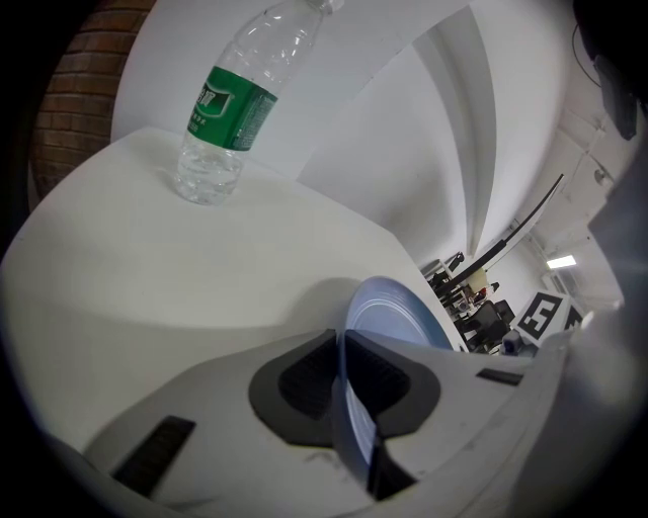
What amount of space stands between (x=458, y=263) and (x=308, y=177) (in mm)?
3355

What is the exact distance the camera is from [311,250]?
21.8 centimetres

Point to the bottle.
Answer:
(231, 112)

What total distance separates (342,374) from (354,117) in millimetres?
618

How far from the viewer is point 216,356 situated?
0.075m

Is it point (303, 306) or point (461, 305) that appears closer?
point (303, 306)

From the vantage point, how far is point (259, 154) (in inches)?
11.11

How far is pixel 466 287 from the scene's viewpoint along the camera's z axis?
73.96 inches

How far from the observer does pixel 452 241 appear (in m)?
1.708

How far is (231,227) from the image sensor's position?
0.502 feet

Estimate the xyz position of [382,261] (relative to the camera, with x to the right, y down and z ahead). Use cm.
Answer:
(12.3, 1.7, 35.8)

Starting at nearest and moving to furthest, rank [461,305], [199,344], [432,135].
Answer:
[199,344] → [432,135] → [461,305]

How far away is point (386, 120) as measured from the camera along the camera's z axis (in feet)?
1.404

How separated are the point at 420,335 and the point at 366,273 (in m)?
0.139

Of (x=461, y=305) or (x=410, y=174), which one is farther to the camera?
(x=461, y=305)

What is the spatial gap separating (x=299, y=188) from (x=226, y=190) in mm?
218

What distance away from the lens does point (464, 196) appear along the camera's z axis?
1.028 meters

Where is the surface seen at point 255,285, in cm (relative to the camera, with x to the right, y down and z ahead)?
(-6.9, 2.9, 13.0)
